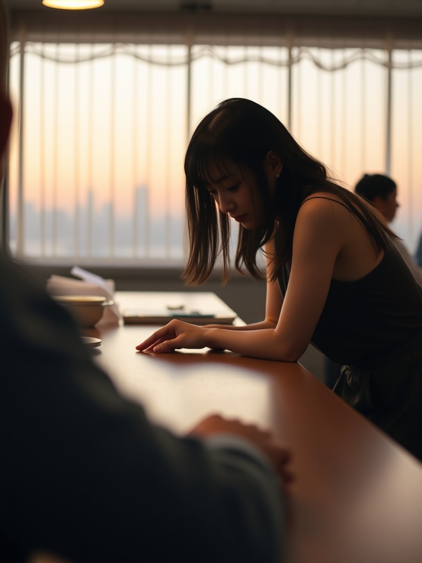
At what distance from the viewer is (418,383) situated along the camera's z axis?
1.45 metres

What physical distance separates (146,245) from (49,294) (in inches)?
170

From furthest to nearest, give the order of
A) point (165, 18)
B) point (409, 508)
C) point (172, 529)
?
point (165, 18)
point (409, 508)
point (172, 529)

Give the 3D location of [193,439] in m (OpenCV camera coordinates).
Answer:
(-0.01, 0.10, 0.42)

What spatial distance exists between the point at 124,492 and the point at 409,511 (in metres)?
0.31

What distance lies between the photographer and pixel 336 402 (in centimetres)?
96

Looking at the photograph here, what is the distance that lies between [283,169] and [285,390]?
2.27ft

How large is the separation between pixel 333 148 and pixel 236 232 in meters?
1.01

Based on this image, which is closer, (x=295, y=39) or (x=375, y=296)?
(x=375, y=296)

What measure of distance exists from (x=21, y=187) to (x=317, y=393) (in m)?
3.99

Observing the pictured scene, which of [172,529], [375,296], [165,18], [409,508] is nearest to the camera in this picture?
[172,529]

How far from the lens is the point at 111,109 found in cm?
458

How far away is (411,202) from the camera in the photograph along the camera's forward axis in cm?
476

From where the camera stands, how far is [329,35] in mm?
4637

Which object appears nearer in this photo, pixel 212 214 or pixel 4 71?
pixel 4 71

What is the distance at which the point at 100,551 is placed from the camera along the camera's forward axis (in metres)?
0.35

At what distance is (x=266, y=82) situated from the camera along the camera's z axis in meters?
4.66

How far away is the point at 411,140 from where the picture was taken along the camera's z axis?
4.75m

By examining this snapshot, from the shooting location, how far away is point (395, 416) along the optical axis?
1464 millimetres

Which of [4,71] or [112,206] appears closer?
[4,71]

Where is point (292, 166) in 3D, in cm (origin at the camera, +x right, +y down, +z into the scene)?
(20, -28, 153)

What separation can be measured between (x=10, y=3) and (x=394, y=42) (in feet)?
9.08

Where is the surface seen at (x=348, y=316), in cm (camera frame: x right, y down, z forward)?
(32, 8, 150)
